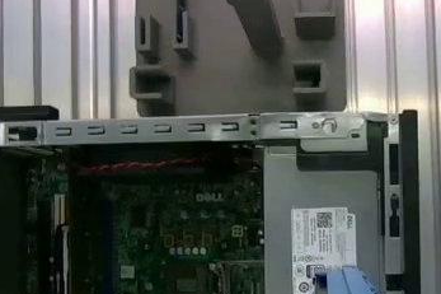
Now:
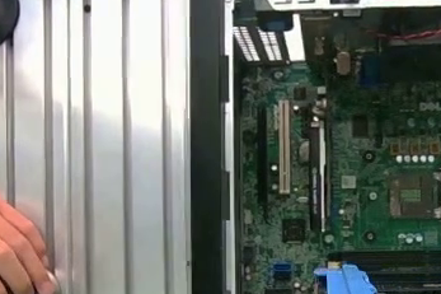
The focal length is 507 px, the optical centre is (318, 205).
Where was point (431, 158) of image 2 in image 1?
[203, 250]
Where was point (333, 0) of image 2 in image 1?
[11, 137]
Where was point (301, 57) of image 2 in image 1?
hidden
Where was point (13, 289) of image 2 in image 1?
out of view
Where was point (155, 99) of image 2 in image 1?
out of view
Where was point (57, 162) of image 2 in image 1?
out of view
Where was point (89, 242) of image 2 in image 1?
out of view
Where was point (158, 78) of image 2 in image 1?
out of view
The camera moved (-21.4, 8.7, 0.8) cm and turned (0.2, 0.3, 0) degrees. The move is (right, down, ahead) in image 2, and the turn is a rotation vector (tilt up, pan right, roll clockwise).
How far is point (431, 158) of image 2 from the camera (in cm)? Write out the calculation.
In image 1: (203, 250)
Lens distortion: small
Corrected for the turn = (203, 250) rotated by (-0.2, -0.3, 0) degrees = (200, 252)
Parallax in x = 200 − 431 = -231 px
Pixels from centre = 200 − 318 = -118 px
Depth = (focal length × move right − pixels from centre × move ahead) / parallax = (507 × (-21.4) − (-118) × 0.8) / (-231) = (-10849.8 − (-94.4)) / (-231) = -10755.4 / (-231) = 46.6 cm
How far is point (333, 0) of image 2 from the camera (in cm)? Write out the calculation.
In image 1: (11, 137)
Lens distortion: small
Corrected for the turn = (11, 137) rotated by (-0.2, -0.3, 0) degrees = (8, 139)
Parallax in x = 8 − 333 = -325 px
Pixels from centre = 8 − 318 = -310 px
Depth = (focal length × move right − pixels from centre × move ahead) / parallax = (507 × (-21.4) − (-310) × 0.8) / (-325) = (-10849.8 − (-248)) / (-325) = -10601.8 / (-325) = 32.6 cm
